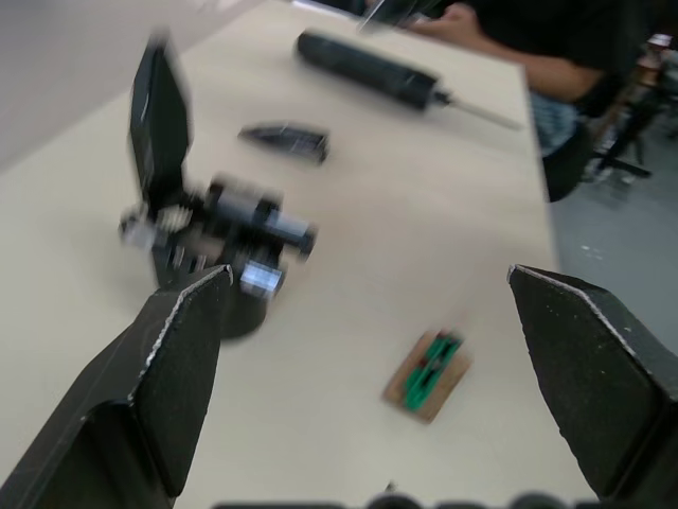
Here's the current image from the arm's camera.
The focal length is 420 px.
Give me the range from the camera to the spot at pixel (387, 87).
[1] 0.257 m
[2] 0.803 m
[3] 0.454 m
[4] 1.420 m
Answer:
[3]
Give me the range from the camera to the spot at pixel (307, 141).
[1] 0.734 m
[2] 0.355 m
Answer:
[2]
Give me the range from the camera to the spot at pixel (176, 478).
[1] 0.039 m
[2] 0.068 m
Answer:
[2]
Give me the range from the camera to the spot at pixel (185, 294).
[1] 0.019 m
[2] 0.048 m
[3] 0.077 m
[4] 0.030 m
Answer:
[3]
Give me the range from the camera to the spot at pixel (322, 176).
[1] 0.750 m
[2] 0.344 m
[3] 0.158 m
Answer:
[2]
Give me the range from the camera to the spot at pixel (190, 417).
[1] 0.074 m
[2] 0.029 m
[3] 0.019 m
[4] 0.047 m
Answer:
[1]
